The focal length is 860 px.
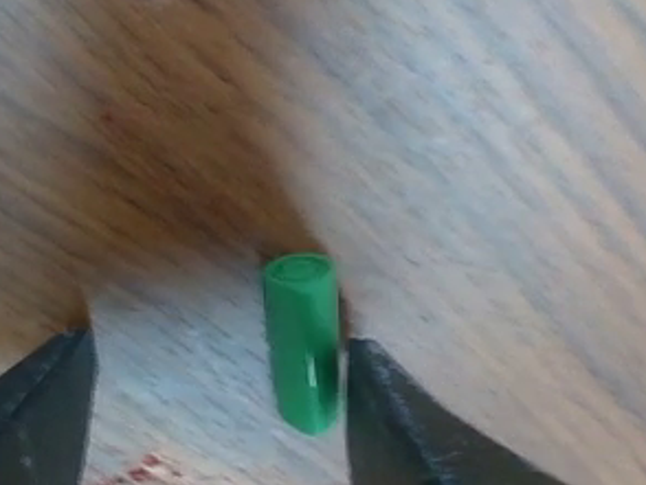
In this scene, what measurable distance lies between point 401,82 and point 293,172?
0.022 m

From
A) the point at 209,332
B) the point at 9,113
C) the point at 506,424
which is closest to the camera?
the point at 9,113

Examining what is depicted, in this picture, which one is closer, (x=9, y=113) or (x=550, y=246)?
(x=9, y=113)

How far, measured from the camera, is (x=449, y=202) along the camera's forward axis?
0.147 metres

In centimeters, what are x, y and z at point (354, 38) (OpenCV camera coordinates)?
(0.5, -3.2, 13.2)

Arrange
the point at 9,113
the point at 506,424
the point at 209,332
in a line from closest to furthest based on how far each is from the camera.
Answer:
the point at 9,113, the point at 209,332, the point at 506,424

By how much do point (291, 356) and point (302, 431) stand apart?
0.055ft

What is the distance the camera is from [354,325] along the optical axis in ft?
0.507

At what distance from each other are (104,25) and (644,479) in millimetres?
140

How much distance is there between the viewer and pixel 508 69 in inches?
5.46

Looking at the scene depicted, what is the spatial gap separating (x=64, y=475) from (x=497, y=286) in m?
0.081

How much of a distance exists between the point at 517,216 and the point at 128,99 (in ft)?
0.226

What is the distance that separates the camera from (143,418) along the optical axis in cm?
15.5

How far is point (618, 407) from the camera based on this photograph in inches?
6.81

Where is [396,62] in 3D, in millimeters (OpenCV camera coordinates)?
(11, -28, 135)

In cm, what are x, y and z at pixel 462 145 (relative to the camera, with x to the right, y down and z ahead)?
(2.3, -1.6, 14.3)

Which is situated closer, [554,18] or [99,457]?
[554,18]

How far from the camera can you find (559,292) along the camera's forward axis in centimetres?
15.9

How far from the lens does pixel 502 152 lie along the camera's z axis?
0.475ft

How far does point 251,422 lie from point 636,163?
0.082 meters

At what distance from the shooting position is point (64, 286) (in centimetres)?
14.1

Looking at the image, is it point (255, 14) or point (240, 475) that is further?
point (240, 475)

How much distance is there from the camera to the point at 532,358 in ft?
0.539
